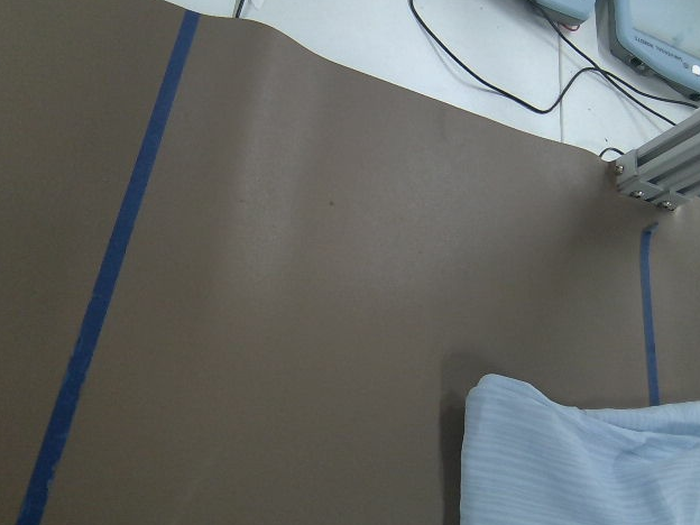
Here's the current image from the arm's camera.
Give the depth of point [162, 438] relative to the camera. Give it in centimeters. 27.7 cm
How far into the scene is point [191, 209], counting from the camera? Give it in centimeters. 32.1 cm
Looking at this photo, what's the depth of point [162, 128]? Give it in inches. 13.0 in
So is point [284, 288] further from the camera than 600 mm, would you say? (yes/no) No
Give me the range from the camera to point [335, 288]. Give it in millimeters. 338 mm
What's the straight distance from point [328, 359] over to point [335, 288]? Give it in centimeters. 4.6 cm
